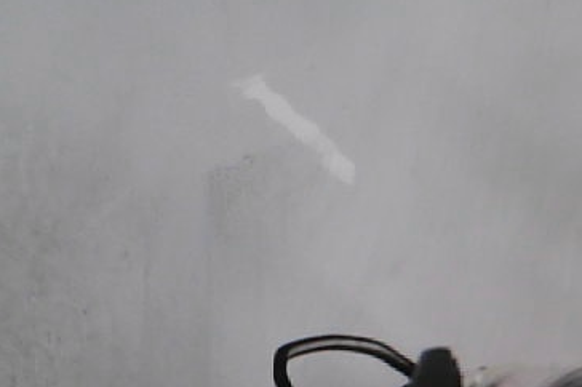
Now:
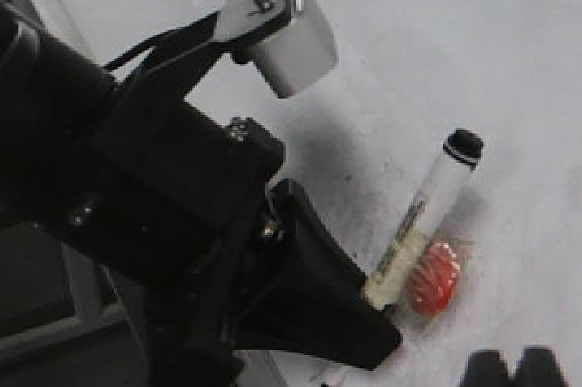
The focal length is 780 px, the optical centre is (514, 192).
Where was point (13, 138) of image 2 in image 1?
moved
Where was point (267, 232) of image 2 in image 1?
moved
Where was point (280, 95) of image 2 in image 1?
moved
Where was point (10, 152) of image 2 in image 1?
moved
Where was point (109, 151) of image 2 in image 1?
moved
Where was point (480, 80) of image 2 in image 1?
[77, 44]
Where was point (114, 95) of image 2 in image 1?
moved
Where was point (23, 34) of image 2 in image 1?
moved
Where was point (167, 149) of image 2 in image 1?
moved
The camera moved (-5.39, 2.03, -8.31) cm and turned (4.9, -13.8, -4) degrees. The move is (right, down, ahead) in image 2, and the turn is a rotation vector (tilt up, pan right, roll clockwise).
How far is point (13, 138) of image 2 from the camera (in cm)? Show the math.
Same point in image 1: it moved, so can't triangulate
Estimated depth ≈ 23.3 cm
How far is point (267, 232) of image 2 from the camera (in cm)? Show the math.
Same point in image 1: it moved, so can't triangulate
Estimated depth ≈ 28.2 cm
